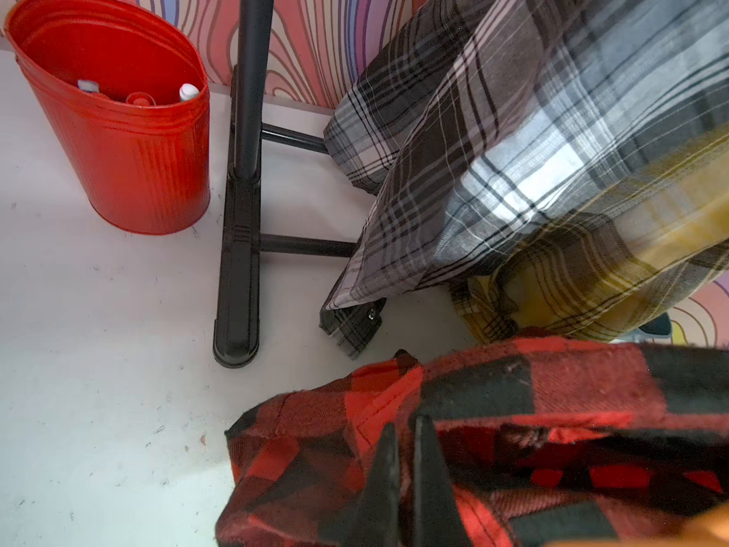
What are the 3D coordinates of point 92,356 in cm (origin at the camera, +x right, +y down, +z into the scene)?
(-22.6, 6.5, 28.1)

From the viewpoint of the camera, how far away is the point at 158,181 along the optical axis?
11.00 inches

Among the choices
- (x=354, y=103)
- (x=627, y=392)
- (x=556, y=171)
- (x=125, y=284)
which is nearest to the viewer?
(x=627, y=392)

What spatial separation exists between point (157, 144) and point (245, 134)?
8.3 centimetres

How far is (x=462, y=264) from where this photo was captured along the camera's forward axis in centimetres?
19.2

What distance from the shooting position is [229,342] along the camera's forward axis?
0.982ft

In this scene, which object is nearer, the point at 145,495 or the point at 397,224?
the point at 397,224

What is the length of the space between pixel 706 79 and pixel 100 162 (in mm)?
372

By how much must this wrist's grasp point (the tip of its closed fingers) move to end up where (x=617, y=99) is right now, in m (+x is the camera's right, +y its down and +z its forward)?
(0.096, -0.117, 0.021)

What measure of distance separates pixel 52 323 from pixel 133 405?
93 millimetres

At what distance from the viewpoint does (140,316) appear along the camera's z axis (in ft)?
1.000

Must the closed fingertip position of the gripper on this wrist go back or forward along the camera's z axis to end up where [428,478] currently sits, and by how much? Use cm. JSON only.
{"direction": "back", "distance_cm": 2.5}

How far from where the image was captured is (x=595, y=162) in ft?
0.463

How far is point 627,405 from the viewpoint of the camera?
0.274 ft

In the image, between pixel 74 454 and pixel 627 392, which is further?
pixel 74 454

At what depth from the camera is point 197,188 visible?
1.061ft

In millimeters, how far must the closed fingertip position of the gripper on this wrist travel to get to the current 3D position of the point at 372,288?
143

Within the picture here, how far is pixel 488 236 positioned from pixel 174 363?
292 millimetres

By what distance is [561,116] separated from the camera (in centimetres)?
12.3

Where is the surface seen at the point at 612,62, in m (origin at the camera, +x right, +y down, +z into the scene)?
(0.094, -0.075, 0.106)

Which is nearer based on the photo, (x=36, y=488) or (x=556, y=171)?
(x=556, y=171)

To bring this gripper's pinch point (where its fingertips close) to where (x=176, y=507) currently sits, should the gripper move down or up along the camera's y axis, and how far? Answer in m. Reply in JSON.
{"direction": "down", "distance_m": 0.125}

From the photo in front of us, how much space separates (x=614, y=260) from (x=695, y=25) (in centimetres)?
17.8

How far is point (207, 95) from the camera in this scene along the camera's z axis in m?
0.258

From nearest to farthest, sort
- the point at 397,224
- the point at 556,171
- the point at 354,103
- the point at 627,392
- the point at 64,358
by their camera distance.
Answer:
the point at 627,392 → the point at 556,171 → the point at 397,224 → the point at 64,358 → the point at 354,103

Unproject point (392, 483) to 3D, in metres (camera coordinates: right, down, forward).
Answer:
(0.007, 0.045, 0.070)

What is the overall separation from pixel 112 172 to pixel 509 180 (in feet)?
0.985
